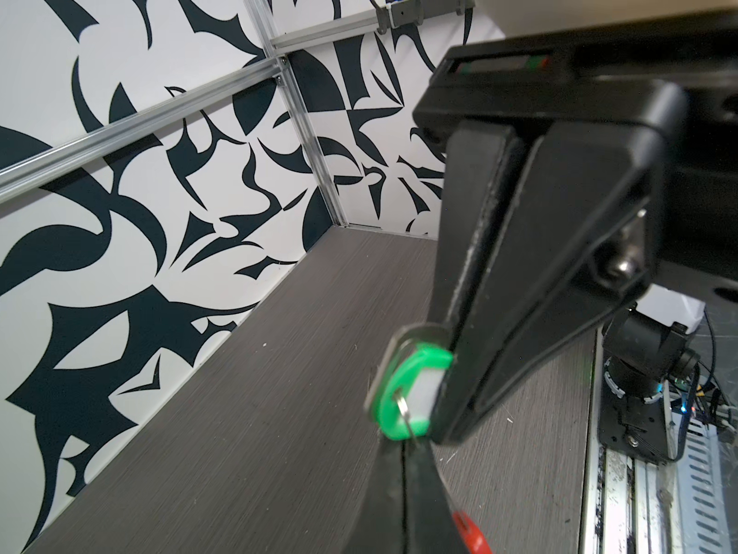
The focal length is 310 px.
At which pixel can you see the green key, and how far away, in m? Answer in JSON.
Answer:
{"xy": [408, 383], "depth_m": 0.073}

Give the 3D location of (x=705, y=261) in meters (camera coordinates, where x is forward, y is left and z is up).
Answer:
(0.073, -0.090, 0.004)

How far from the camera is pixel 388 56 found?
2.014 ft

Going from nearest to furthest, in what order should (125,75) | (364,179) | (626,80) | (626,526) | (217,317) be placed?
1. (626,80)
2. (626,526)
3. (125,75)
4. (217,317)
5. (364,179)

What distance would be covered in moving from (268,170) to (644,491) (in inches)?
34.93

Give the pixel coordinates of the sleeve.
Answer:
[473,534]

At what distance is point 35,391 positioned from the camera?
553 millimetres

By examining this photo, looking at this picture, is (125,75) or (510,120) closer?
(510,120)

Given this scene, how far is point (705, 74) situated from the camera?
5.3 cm

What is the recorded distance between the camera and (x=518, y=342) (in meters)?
0.090

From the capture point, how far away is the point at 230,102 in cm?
70.4

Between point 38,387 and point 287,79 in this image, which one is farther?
point 287,79

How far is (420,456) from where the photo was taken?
7.6cm

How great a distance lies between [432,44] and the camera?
554 millimetres

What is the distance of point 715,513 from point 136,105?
0.972 meters

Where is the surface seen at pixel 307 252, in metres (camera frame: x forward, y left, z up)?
(0.947, 0.175, 0.071)

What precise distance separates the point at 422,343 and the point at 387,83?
2.321 ft

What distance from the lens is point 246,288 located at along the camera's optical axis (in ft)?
2.659

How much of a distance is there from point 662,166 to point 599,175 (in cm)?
1.3
